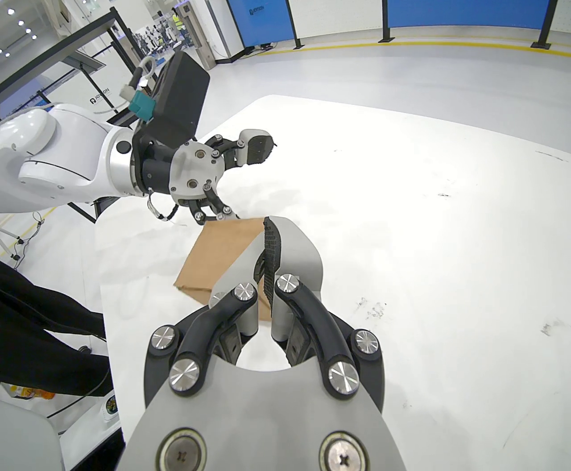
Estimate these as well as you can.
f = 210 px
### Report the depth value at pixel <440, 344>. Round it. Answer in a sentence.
It's 0.2 m away.

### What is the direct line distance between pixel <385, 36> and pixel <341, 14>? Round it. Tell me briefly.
Just about 0.6 m.

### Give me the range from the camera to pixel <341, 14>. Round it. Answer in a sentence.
It's 2.3 m away.

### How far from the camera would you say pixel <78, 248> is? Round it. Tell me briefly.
About 1.7 m.

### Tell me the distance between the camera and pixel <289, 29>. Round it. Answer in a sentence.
Its depth is about 2.9 m.

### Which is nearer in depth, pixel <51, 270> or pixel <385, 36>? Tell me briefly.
Pixel <51, 270>, by the look of it.

